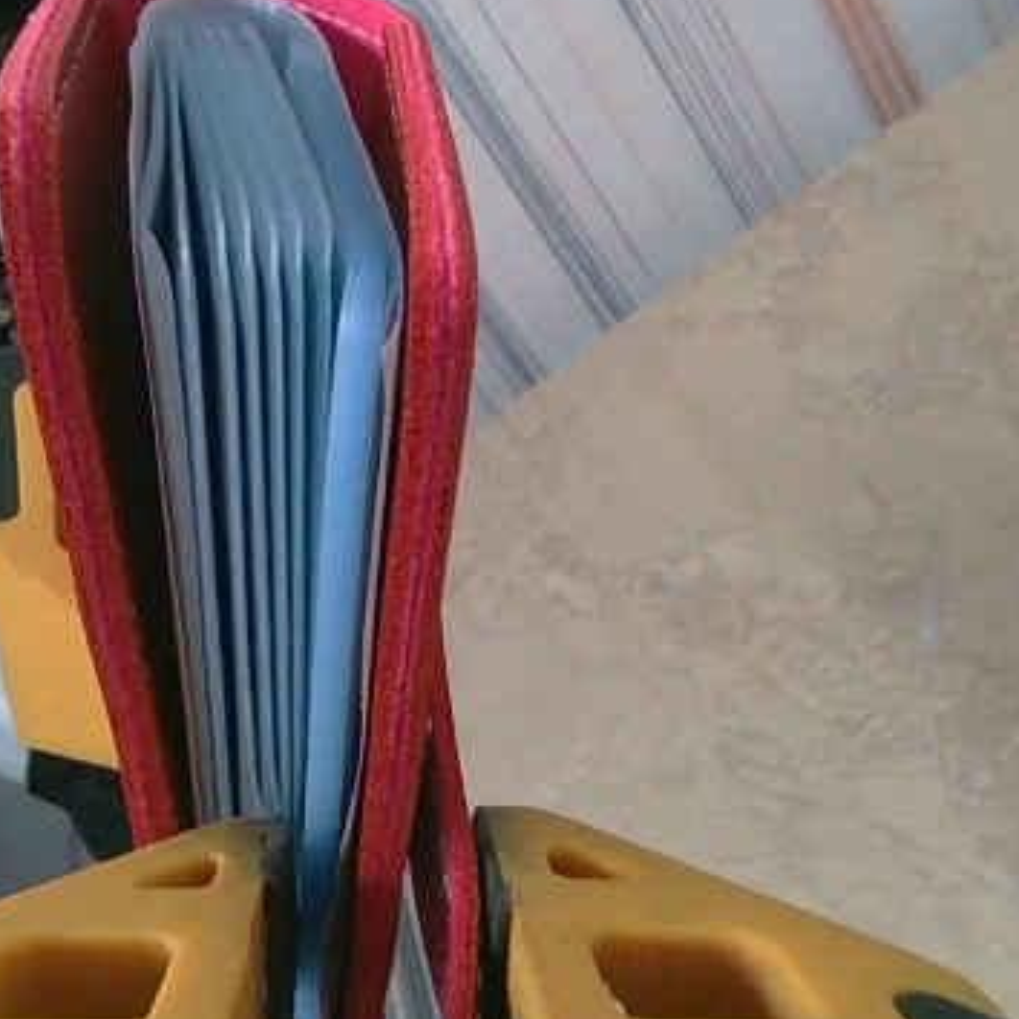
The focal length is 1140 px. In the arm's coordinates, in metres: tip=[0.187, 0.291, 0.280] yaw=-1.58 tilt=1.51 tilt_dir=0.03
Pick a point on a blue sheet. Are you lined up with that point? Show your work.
Blue sheet: at (343, 634)
Spot straight below the gripper: (387, 862)
Offset right in the picture: about 0.014 m, after correcting for the viewing angle (in raw pixels, the point is left of the landing spot)
Offset up in the picture: about -0.007 m, after correcting for the viewing angle (in raw pixels, the point is above the landing spot)
Picture right, in the arm's axes = (cos(yaw), sin(yaw)) = (cos(-1.58), sin(-1.58)) = (-0.009, -1.000)
Picture up, in the arm's axes = (-sin(yaw), cos(yaw)) = (1.000, -0.009)
Move = offset right * picture right + offset up * picture up = 0.014 * (-0.009, -1.000) + (-0.007) * (1.000, -0.009) = (-0.007, -0.014) m
Goal = tip + move = (0.187, 0.291) + (-0.007, -0.014) = (0.180, 0.277) m
Length of the move = sqrt((-0.007)^2 + (-0.014)^2) = 0.016 m
Lined up (within 0.02 m)? 0.016 < 0.02, so yes
